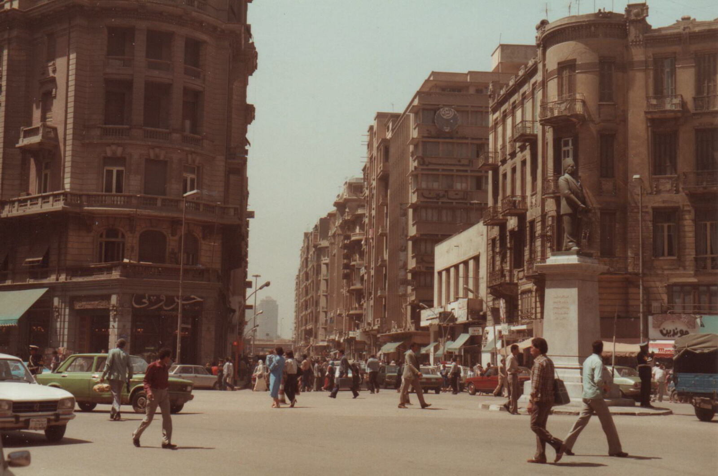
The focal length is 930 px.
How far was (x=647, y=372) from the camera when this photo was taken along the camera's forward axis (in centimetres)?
2633

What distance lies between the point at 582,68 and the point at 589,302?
27463 mm

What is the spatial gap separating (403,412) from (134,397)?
23.3 ft

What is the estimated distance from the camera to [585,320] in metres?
24.3

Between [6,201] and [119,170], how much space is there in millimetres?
7006

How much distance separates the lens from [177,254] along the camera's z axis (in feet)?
164

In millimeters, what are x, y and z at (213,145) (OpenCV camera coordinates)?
(-8156, -5219, 52438)

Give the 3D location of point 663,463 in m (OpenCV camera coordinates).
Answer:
(4.37, 3.24, 13.38)

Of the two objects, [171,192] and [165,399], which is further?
[171,192]

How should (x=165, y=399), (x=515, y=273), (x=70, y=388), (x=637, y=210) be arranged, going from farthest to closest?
(x=515, y=273) → (x=637, y=210) → (x=70, y=388) → (x=165, y=399)

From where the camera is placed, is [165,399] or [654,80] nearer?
[165,399]

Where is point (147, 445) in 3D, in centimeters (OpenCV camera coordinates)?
(-343, 337, 1515)

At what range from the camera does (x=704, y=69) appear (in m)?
47.7

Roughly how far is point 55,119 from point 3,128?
12.7 feet

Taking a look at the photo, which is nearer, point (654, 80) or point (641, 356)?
point (641, 356)

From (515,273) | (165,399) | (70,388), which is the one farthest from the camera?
(515,273)

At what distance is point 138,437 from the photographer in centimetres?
1480

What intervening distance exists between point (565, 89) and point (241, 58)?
21081 mm

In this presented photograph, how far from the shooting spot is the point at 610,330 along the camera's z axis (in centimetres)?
4791

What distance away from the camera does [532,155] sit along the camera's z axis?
179ft

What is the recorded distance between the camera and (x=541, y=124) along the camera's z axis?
50281mm

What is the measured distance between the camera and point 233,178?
58.5 metres

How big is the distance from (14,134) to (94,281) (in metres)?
10.5
